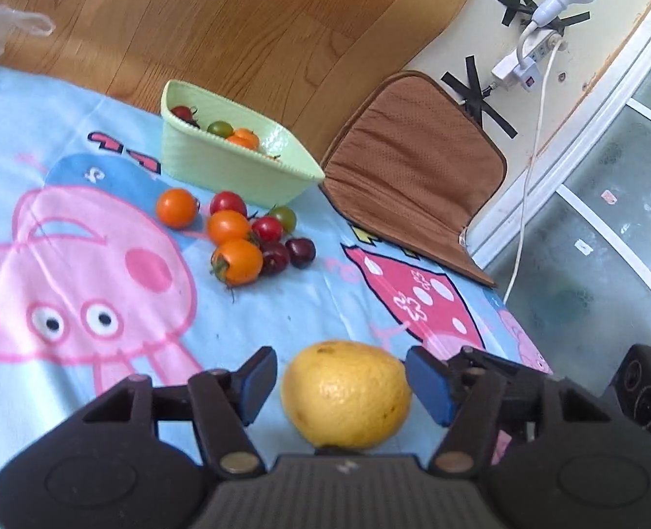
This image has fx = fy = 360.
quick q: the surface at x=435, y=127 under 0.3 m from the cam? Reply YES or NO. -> NO
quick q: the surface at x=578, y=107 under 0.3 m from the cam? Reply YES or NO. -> NO
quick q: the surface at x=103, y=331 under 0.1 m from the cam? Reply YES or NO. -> NO
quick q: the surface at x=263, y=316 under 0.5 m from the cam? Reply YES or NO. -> YES
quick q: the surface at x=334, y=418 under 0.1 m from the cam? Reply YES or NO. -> NO
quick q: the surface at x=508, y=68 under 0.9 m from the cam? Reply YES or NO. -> YES
